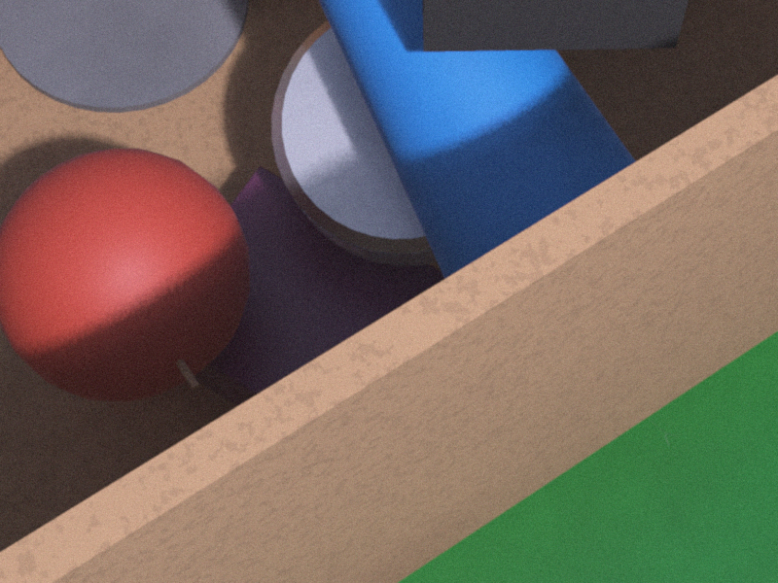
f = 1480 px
[request] Pixel (440, 423) vs pixel (159, 16): is the first one farther from the camera?
[reply] no
[request] what's the gap in depth from pixel (135, 214) to pixel (301, 348)
Tell me briefly.
[reply] Close to 67 millimeters.
[request] What's the depth to pixel (583, 25)? Tell me briefly.
[reply] Somewhere near 390 millimeters.
[request] Depth estimate for pixel (562, 197), please. Answer in a sentence.
[reply] Its depth is about 401 millimeters.
[request] Let me know the depth of pixel (414, 207). Tell me briefly.
[reply] Approximately 431 millimeters.
